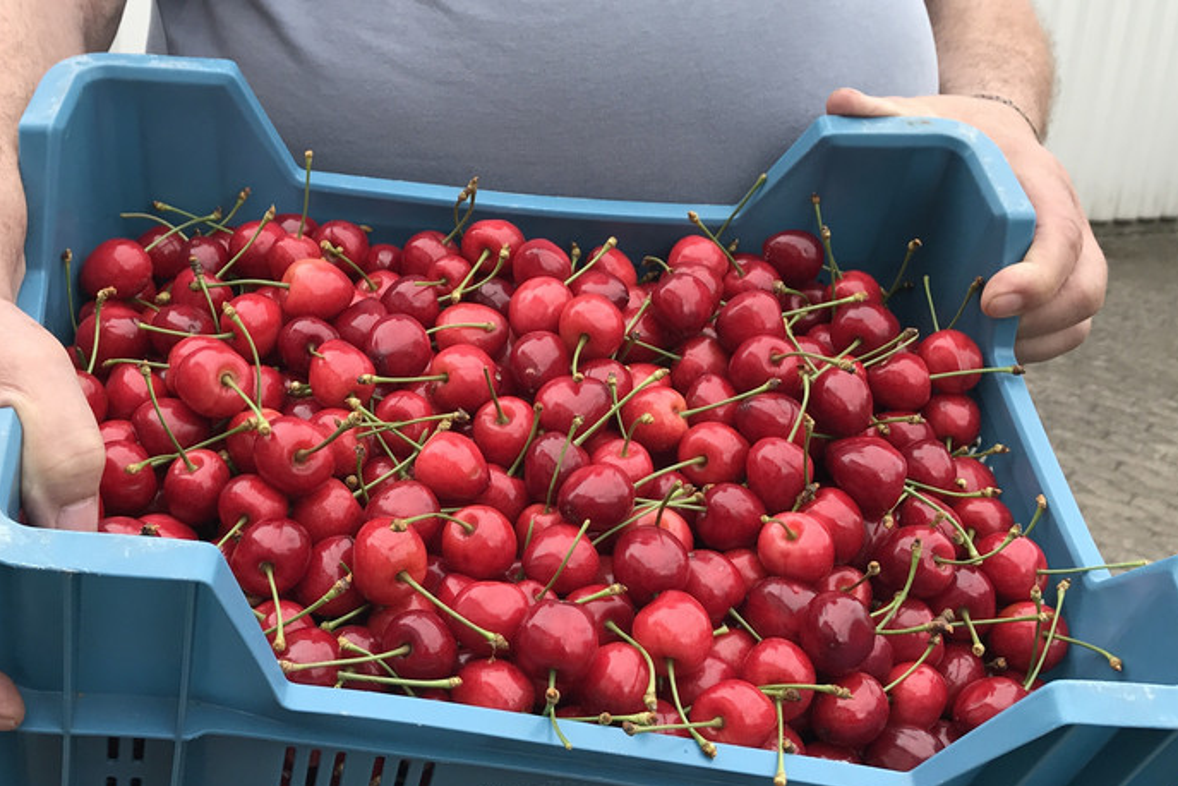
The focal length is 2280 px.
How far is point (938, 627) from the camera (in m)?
0.811
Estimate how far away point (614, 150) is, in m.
0.977
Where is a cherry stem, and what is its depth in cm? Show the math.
Position in the image: (345, 659)
Opposite edges: (282, 668), (410, 651)
Size in the image = √((410 - 282)² + (668 - 651)²) = 129 px
Actual size ≈ 4.1 cm
Depth = focal length × actual size / size in the image = 2280 × 4.1 / 129 = 72.5 cm
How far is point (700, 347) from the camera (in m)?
0.944
